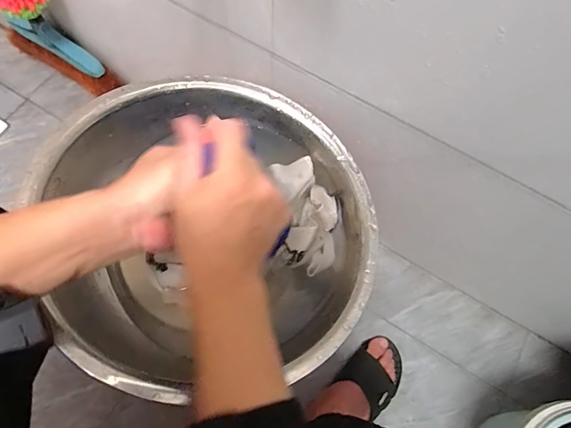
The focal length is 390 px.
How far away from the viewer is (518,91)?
1.240 ft

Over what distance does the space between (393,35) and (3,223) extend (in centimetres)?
36.2

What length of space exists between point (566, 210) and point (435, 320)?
15.23 inches

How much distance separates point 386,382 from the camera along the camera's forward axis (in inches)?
26.92

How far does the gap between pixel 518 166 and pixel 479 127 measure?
7.0 cm

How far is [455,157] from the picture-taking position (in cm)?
47.6

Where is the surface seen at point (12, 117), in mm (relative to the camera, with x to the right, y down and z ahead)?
(-614, -218, 877)

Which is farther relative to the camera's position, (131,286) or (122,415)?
(122,415)

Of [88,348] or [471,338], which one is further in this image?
[471,338]

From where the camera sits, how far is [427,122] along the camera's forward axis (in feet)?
1.47

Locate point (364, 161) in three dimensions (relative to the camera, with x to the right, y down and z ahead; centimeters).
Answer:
(12.0, -8.0, 59.5)

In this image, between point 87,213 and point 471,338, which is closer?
point 87,213

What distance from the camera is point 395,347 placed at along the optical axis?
28.91 inches

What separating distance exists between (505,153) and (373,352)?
0.43 meters

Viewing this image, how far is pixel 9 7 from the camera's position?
1.979ft

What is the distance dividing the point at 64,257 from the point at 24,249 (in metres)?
0.03

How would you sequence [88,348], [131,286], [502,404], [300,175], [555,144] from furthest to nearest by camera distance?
[502,404]
[300,175]
[131,286]
[555,144]
[88,348]

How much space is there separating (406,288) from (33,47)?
0.94 meters

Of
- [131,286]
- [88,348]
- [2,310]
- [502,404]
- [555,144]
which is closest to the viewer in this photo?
[2,310]

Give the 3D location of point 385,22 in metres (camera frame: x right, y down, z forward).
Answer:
(0.094, -0.180, 0.367)

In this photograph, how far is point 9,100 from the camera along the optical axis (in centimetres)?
89.9

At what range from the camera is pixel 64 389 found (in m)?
0.69

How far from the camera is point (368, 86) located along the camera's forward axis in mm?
448
